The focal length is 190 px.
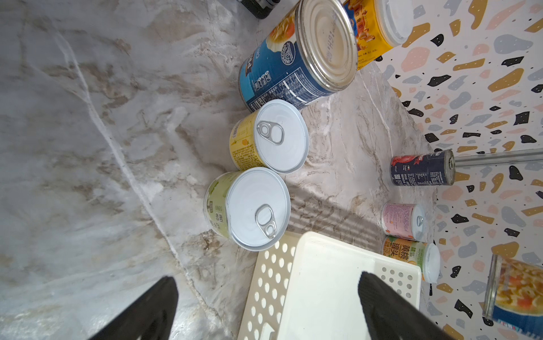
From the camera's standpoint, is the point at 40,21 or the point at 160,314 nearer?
the point at 160,314

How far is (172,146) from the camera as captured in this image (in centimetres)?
19.6

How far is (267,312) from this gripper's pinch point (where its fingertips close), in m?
0.13

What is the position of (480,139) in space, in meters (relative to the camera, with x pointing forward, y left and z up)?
(0.616, -0.686, 0.115)

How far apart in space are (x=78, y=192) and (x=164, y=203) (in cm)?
6.3

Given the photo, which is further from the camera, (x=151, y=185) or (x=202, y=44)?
(x=202, y=44)

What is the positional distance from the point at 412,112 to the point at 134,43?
0.71 meters

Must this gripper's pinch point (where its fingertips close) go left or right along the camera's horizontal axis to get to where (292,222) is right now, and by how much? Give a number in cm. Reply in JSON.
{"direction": "right", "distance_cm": 3.6}

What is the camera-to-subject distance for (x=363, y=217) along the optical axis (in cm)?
40.2

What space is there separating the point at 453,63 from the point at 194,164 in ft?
1.99

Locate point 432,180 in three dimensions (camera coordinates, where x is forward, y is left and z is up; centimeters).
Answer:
(41.8, -36.1, -0.7)

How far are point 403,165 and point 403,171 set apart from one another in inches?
0.54

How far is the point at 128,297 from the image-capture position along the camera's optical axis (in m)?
0.17

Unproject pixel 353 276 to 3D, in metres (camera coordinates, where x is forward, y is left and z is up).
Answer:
(0.371, -0.166, -0.180)

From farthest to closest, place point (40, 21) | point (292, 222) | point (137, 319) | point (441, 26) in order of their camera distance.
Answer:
point (441, 26) → point (292, 222) → point (40, 21) → point (137, 319)

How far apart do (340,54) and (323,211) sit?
0.22 metres

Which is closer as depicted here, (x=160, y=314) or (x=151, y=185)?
(x=160, y=314)

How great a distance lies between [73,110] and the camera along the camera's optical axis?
15.5cm

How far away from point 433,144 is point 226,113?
2.651 ft

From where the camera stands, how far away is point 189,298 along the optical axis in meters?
0.20

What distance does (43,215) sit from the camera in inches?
5.66

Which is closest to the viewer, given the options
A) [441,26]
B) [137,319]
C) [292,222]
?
[137,319]

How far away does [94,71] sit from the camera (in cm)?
16.3

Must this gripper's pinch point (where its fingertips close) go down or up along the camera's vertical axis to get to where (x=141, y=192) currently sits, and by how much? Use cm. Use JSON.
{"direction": "up", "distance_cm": 3.7}

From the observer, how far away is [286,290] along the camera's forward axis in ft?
0.59

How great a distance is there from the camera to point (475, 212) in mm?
655

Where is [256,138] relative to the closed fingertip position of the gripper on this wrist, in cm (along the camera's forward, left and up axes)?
(9.0, 1.1, 8.5)
